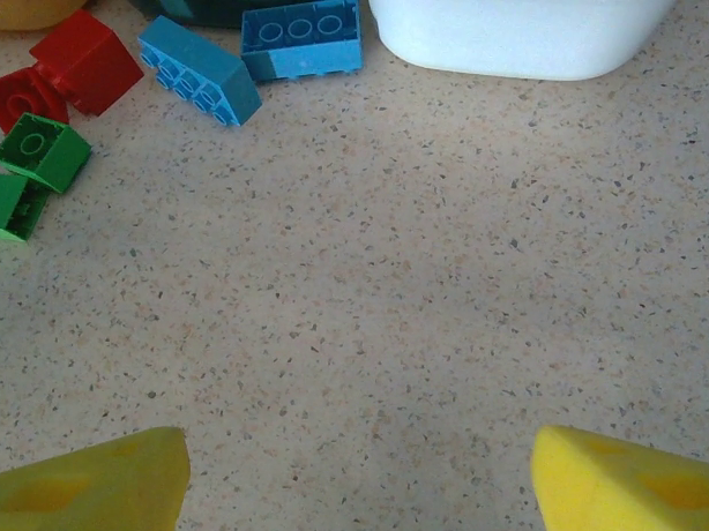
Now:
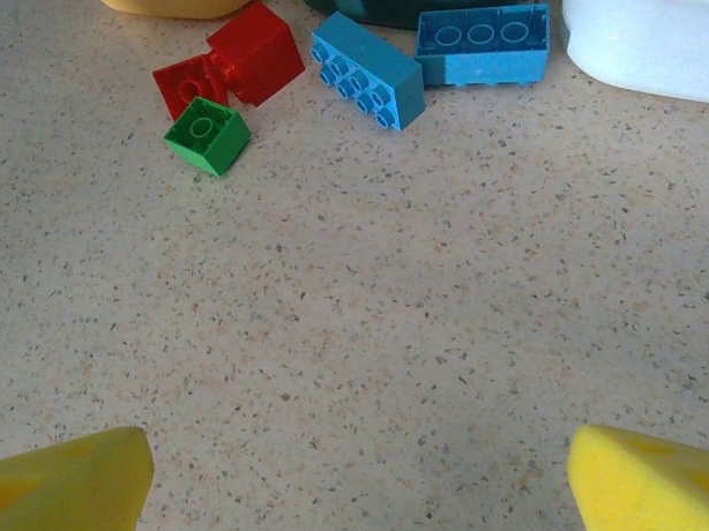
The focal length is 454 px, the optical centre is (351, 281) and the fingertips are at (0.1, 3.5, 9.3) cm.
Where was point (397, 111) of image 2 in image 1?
[231, 107]
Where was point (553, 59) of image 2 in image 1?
[373, 47]
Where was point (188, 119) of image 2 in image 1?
[18, 136]
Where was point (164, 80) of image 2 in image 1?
out of view
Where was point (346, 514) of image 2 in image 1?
[220, 493]
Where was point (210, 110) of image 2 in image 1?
[40, 125]
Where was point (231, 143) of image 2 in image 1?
[68, 157]
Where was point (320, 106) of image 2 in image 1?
[162, 110]
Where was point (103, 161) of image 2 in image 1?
out of view
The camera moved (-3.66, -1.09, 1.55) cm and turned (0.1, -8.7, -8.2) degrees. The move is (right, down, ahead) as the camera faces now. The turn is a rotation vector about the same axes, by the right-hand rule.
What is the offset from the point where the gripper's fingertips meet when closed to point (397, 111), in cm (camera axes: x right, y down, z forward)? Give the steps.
In image 1: (231, 107)
Lens distortion: small
Without the rotation = (231, 107) rotated by (-0.1, 8.7, 8.2) degrees = (327, 102)
Parallax in x = 327 - 397 = -70 px
Pixels from centre = 327 - 351 = -24 px
Depth = (focal length * move right - pixels from centre * move ahead) / parallax = (454 * (-3.66) - (-24) * 1.55) / (-70) = (-1661.64 - (-37.2)) / (-70) = -1624.44 / (-70) = 23.2 cm
Right of the camera = (x - centre x) * depth / focal length = (397 - 351) * 23.2 / 454 = 2.4 cm
Down from the camera = (y - centre y) * depth / focal length = (111 - 281) * 23.2 / 454 = -8.7 cm
From the fingertips = (right, down, depth) - fingertips = (2.4, -8.7, 23.2) - (0.1, 3.5, 9.3) = (2.3, -12.2, 13.9) cm
Between the fingers? no
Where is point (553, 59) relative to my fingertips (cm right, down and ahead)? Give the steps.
In image 1: (373, 47)
Lens distortion: small
Without the rotation = (373, 47) rotated by (-0.1, 8.7, 8.2) degrees = (477, 53)
Parallax in x = 477 - 553 = -76 px
Pixels from centre = 477 - 351 = 126 px
Depth = (focal length * move right - pixels from centre * move ahead) / parallax = (454 * (-3.66) - 126 * 1.55) / (-76) = (-1661.64 - 195.3) / (-76) = -1856.94 / (-76) = 24.4 cm
Right of the camera ~ 11.1 cm
Down from the camera ~ -12.2 cm
From the fingertips = (right, down, depth) - fingertips = (11.1, -12.2, 24.4) - (0.1, 3.5, 9.3) = (11.0, -15.7, 15.1) cm
Between the fingers? no
